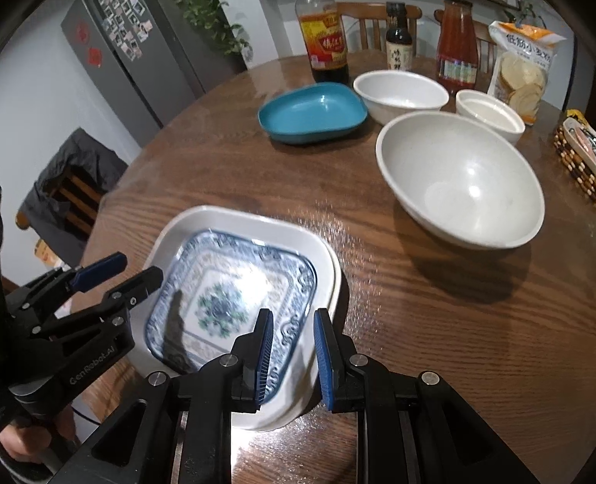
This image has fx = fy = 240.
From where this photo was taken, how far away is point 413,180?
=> Roughly 17.8 cm.
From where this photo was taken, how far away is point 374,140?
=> Roughly 23.9 cm.
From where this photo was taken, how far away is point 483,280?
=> Roughly 13.9 cm.
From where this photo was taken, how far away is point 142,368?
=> Roughly 11.9 cm.
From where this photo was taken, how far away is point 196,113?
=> Roughly 40.5 cm.
